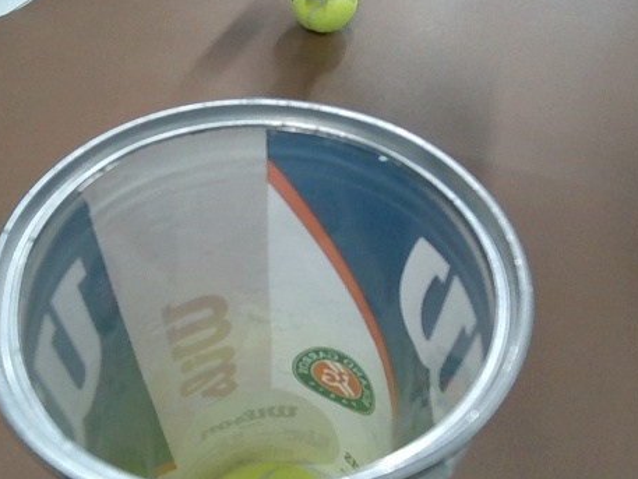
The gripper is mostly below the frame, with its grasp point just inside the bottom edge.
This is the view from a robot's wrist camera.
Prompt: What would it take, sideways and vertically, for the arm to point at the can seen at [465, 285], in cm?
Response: 4.7 to the right; 6.1 up

